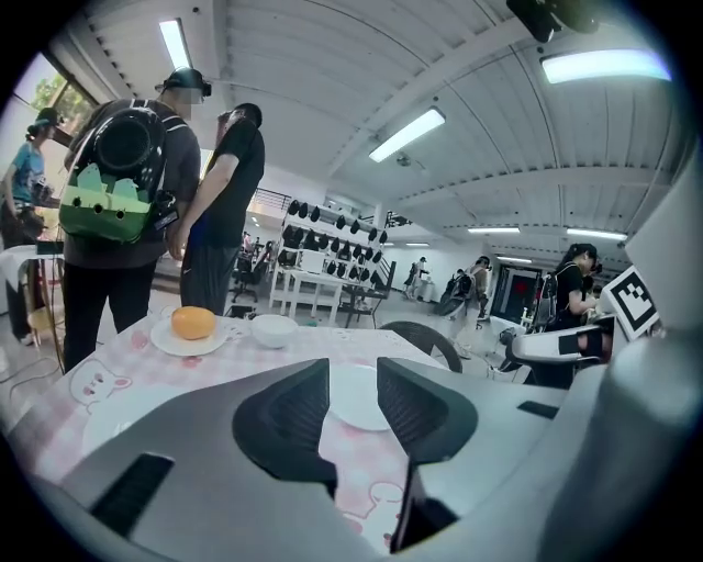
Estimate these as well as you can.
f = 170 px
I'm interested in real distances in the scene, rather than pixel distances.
est. distance point (464, 226) to point (324, 350) ... 5.36 m.
dist point (203, 345) to point (422, 134) ... 2.40 m.
viewer distance to point (464, 226) ... 4.19 m.
sensor-to-point (422, 134) distance ... 1.44 m.
distance from camera to point (390, 133) ... 1.87 m.
viewer distance to point (203, 345) ... 0.24 m.
